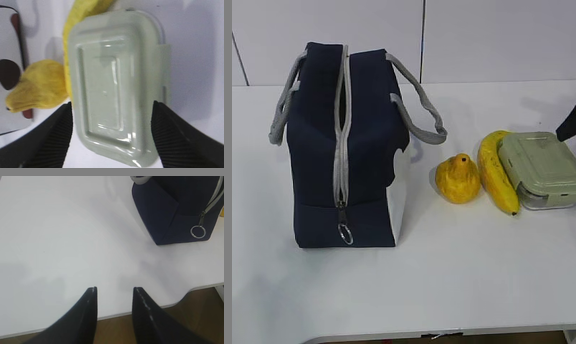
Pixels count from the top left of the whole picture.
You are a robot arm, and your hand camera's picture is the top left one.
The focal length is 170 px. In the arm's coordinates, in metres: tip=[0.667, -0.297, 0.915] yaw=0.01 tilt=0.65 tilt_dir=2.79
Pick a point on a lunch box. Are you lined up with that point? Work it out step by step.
Lunch box: at (117, 91)
Spot straight below the gripper: (136, 98)
Gap right in the image ≈ -0.019 m
Gap up in the image ≈ 0.004 m
Image right, in the arm's axes = (cos(yaw), sin(yaw)) = (cos(0.01), sin(0.01)) = (1.000, 0.010)
Image up, in the arm's axes = (-sin(yaw), cos(yaw)) = (-0.010, 1.000)
Move = gap right · image right + gap up · image up = -0.019 · (1.000, 0.010) + 0.004 · (-0.010, 1.000) = (-0.019, 0.004) m
Target = tip + move = (0.667, -0.297) + (-0.019, 0.004) = (0.648, -0.293) m
Distance to move = √((-0.019)² + 0.004²) = 0.019 m
Lined up (within 0.02 m)? 0.019 < 0.02, so yes
